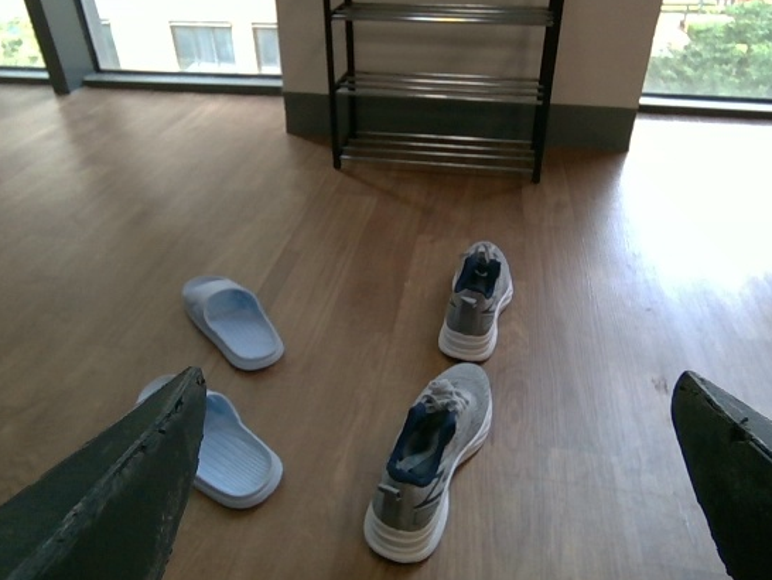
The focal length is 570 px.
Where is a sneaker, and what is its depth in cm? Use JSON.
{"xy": [447, 422], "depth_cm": 59.2}
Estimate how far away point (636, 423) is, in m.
0.732
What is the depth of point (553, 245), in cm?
110.4
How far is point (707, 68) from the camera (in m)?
1.740
